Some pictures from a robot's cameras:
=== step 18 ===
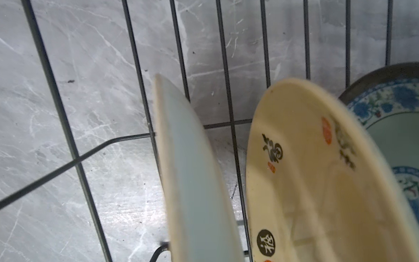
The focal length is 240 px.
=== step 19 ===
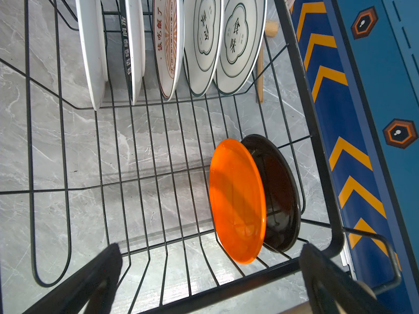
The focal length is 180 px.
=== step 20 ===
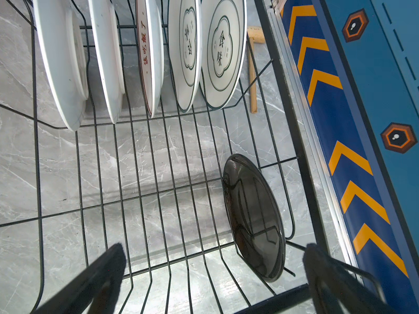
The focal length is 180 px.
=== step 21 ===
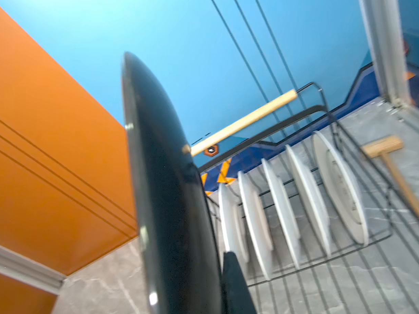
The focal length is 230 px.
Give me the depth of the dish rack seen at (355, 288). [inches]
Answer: approx. 14.6 inches
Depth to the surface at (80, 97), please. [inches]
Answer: approx. 20.0 inches
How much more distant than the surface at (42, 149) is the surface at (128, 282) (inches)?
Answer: approx. 3.7 inches
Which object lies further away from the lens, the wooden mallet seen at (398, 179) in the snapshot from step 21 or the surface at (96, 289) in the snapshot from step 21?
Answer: the surface at (96, 289) in the snapshot from step 21
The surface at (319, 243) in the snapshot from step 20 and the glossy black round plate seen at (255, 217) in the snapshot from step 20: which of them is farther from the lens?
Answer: the glossy black round plate seen at (255, 217) in the snapshot from step 20
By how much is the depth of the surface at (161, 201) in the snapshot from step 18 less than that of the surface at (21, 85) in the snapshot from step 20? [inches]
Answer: 4.0 inches
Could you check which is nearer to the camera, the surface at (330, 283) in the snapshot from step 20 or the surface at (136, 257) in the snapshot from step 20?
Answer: the surface at (330, 283) in the snapshot from step 20
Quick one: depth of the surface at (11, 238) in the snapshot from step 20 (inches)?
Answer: approx. 10.5 inches
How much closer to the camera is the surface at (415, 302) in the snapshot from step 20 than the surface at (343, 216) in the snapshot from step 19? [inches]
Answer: 4.6 inches
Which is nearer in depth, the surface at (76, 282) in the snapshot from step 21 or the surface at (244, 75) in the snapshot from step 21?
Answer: the surface at (244, 75) in the snapshot from step 21
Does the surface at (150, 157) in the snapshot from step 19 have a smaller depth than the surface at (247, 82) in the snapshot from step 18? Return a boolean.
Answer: false
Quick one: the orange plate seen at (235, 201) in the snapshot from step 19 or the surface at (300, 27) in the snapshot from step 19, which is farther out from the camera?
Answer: the surface at (300, 27) in the snapshot from step 19
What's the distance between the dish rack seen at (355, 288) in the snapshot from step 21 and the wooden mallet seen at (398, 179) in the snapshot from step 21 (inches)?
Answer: approx. 7.5 inches
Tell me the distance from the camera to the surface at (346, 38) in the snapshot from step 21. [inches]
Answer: approx. 18.7 inches
